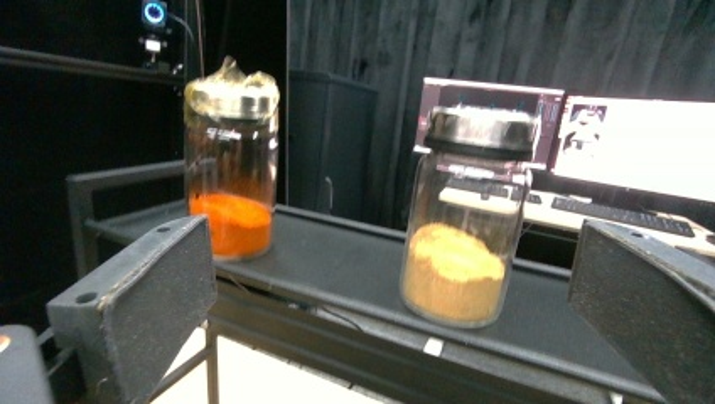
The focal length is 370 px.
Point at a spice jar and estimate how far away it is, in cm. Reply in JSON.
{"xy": [473, 182], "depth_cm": 16.7}
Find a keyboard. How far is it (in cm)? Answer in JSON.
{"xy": [641, 219], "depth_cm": 146.0}
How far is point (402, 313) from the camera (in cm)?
18.9
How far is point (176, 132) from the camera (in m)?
1.446
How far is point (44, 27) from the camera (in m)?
1.028
